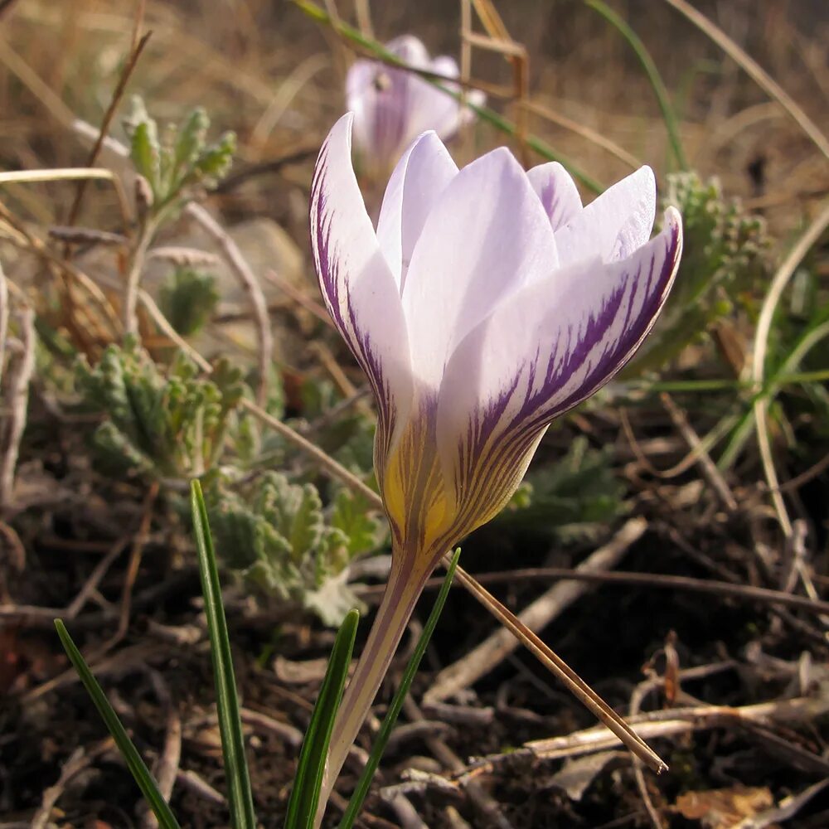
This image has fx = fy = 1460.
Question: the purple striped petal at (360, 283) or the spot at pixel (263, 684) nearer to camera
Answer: The purple striped petal at (360, 283)

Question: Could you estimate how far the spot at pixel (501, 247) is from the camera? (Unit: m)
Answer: 0.127 m

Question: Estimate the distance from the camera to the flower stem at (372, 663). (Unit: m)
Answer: 0.138 m

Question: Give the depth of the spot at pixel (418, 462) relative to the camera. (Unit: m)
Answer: 0.135 m

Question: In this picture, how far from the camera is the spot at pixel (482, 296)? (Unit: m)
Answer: 0.128 m

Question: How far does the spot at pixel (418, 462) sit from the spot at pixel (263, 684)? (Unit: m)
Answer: 0.073 m

